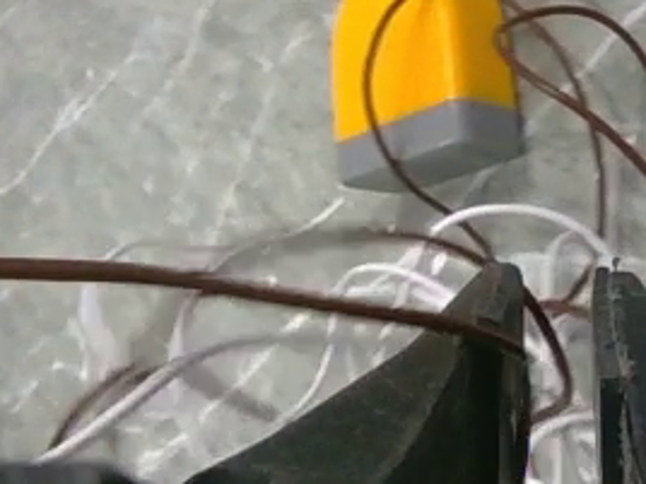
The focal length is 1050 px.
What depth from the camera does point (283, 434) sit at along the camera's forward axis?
0.092 m

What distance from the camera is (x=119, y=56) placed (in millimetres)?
384

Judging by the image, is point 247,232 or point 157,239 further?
point 157,239

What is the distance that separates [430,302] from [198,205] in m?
0.105

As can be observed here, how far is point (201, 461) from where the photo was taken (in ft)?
1.086

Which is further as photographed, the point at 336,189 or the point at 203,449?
the point at 203,449

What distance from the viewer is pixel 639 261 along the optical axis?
8.38 inches

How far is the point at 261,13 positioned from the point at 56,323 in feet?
0.471

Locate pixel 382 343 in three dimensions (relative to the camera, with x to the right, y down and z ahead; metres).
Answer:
(0.016, 0.026, 0.274)

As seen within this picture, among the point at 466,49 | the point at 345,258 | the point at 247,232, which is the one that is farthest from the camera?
the point at 247,232

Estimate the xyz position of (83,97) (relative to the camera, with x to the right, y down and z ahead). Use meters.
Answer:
(-0.082, -0.052, 0.402)

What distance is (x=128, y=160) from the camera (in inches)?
14.75

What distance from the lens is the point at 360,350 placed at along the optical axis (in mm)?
280

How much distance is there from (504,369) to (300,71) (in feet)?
0.637

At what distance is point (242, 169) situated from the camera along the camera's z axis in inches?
12.78

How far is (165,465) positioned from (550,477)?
15.1cm

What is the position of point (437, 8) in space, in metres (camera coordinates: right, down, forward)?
(0.026, -0.053, 0.236)

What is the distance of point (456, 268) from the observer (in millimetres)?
255

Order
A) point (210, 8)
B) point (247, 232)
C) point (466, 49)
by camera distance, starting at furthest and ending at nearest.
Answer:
point (210, 8), point (247, 232), point (466, 49)

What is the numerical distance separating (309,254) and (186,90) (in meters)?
0.084

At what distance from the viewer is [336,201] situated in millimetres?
291

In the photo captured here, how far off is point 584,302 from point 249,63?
0.145 meters

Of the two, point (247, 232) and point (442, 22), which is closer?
point (442, 22)
